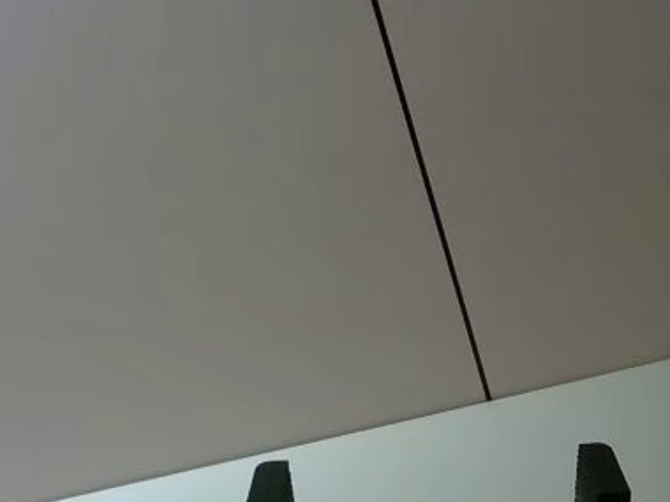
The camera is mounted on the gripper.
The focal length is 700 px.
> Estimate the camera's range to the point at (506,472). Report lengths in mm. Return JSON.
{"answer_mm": 494}
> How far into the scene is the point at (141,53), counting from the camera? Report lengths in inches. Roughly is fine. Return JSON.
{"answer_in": 20}
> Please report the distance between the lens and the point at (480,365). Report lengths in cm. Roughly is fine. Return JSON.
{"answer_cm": 57}
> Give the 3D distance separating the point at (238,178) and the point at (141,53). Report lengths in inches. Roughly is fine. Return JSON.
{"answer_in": 4}
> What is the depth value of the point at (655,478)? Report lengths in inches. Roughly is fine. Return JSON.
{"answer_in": 17}
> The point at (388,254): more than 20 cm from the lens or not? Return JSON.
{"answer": true}
